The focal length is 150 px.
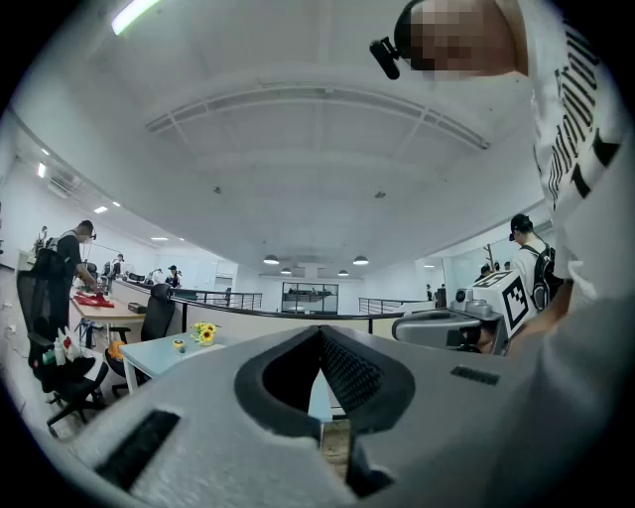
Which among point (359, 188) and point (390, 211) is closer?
point (359, 188)

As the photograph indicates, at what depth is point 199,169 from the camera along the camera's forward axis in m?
2.546

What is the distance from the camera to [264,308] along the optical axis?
7.858m

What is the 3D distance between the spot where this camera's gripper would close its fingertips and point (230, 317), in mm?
1452

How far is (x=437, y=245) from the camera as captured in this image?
107.63 inches

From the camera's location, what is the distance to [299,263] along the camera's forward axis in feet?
24.884

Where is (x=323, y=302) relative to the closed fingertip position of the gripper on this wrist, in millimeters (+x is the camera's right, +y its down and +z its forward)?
(419, 2907, 8071)

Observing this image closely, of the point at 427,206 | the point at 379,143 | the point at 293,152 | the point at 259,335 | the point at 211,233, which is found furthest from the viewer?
the point at 211,233

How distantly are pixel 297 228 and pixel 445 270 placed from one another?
5.187 m

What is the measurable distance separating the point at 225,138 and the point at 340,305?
27.325 feet

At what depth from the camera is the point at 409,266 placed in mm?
4423

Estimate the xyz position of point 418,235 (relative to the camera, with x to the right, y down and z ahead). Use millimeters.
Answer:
(2621, -374, 3395)

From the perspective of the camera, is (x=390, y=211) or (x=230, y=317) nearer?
(x=230, y=317)

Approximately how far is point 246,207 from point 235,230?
3.566 ft

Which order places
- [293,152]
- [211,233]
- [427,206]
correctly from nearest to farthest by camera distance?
[293,152] → [427,206] → [211,233]

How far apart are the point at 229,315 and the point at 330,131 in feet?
9.454

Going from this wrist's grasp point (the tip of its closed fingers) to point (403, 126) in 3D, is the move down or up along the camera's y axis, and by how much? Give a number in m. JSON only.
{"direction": "up", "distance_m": 2.021}

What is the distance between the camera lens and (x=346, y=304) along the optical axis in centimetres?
792.3

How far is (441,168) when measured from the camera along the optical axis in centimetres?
228.8

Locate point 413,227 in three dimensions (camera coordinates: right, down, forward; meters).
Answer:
(2.592, -0.602, 3.560)

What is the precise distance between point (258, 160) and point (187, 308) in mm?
2777

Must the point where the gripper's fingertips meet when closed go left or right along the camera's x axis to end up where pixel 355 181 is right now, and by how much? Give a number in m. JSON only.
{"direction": "right", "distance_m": 0.850}

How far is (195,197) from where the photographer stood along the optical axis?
2.757 metres

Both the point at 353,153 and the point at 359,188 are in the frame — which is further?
the point at 359,188

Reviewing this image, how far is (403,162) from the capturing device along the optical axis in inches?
94.75

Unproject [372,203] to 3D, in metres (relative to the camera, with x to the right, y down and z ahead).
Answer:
(1.467, -1.212, 3.665)

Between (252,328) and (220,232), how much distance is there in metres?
3.769
